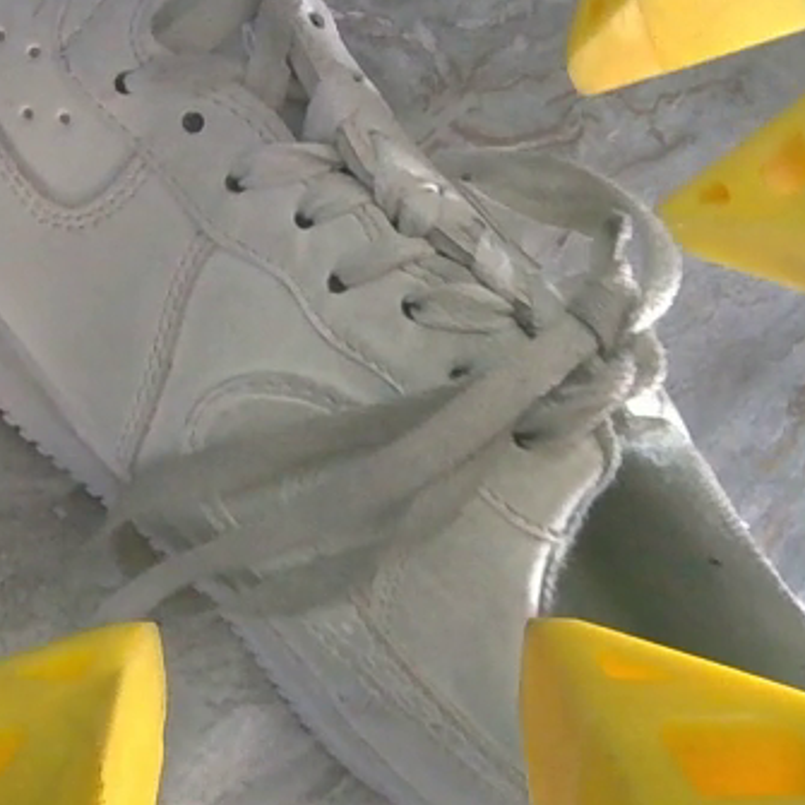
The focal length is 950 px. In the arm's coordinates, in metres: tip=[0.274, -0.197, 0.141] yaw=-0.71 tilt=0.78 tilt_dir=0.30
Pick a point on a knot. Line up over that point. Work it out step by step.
Knot: at (606, 308)
Where the gripper would land: (66, 584)
Offset right in the picture: about 0.055 m
Offset up in the picture: about 0.046 m
Picture right, in the arm's axes = (cos(yaw), sin(yaw)) = (cos(-0.71), sin(-0.71)) = (0.758, -0.652)
Picture up, in the arm's axes = (-sin(yaw), cos(yaw)) = (0.652, 0.758)
Move = offset right * picture right + offset up * picture up = 0.055 * (0.758, -0.652) + 0.046 * (0.652, 0.758) = (0.072, -0.001) m
Goal = tip + move = (0.274, -0.197) + (0.072, -0.001) = (0.346, -0.198) m
Distance to move = sqrt(0.072^2 + (-0.001)^2) = 0.072 m
Lined up before the move (within 0.02 m)? 0.072 >= 0.02, so no
